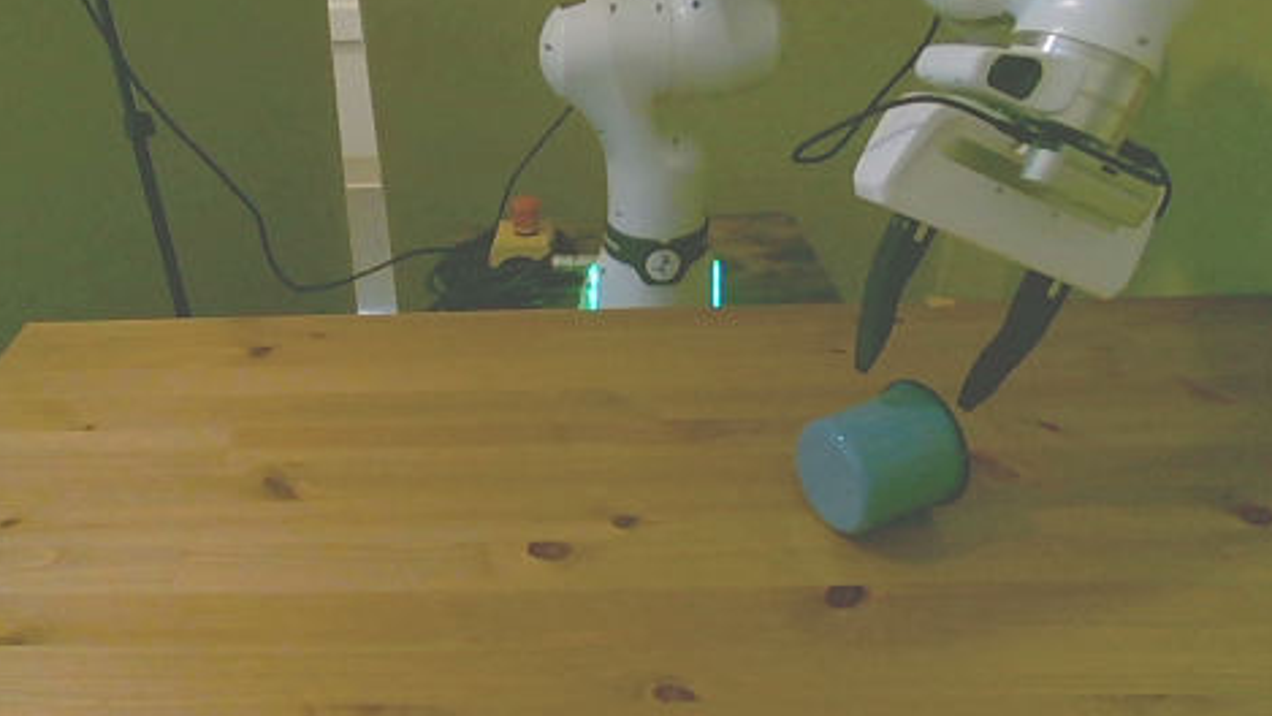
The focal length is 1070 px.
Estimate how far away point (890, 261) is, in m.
0.671
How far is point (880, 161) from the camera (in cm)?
63.9
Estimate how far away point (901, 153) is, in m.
0.630
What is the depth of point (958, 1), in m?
0.671
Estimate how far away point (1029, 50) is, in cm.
63.1
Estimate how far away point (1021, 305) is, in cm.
69.3
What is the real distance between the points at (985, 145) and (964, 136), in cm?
1.6
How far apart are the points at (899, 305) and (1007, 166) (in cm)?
10.3
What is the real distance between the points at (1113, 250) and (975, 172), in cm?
11.5
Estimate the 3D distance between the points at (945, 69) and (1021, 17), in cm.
6.9
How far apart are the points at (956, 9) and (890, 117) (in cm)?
10.1
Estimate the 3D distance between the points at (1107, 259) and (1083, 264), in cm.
1.7
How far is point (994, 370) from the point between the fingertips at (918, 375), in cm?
4.8
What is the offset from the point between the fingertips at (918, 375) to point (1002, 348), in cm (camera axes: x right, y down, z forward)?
5.2, -1.8, -0.7
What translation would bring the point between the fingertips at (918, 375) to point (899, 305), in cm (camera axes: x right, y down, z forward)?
-2.4, -4.4, -3.2
